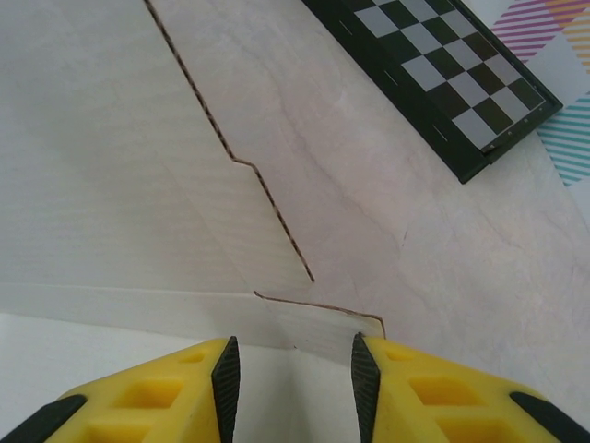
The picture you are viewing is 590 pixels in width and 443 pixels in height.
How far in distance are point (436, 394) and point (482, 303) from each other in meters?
0.305

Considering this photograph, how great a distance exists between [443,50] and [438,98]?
0.082 meters

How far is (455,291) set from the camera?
33.0 cm

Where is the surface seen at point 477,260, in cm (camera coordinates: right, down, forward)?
(18.2, 3.7, 35.1)

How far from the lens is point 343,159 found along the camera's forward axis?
35.4 cm

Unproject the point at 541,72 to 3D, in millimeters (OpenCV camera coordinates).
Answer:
(323, -193, 461)

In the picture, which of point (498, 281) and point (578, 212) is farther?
point (578, 212)

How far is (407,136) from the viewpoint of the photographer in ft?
1.295

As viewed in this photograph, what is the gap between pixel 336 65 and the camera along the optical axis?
40.8 cm

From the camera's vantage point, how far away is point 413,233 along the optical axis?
0.342 m

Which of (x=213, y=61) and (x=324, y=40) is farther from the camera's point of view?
(x=324, y=40)

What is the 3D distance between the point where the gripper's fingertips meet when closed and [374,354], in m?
0.024

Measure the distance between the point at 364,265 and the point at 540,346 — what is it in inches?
7.33

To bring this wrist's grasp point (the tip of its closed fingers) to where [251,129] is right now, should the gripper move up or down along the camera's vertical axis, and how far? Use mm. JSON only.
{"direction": "up", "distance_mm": 122}

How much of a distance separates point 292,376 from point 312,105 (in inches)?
10.13

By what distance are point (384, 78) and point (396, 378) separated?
1.284ft

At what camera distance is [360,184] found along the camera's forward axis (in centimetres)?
34.8

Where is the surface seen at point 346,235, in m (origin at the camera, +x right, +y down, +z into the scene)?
(0.049, 0.011, 0.319)

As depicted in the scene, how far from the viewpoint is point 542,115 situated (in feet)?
1.364

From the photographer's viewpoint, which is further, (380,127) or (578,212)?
(578,212)

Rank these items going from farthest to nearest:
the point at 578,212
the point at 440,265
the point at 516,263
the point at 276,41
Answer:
the point at 578,212, the point at 276,41, the point at 516,263, the point at 440,265

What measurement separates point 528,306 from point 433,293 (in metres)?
0.107

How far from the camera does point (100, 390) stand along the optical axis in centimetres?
6.5

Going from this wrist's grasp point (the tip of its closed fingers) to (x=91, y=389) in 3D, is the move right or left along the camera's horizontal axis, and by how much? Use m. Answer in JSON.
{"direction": "left", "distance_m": 0.038}

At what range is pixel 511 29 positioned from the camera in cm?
49.7

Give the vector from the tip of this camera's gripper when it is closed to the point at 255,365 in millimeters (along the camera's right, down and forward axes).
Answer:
(-26, 64, 159)

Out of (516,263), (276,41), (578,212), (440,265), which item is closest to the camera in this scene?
(440,265)
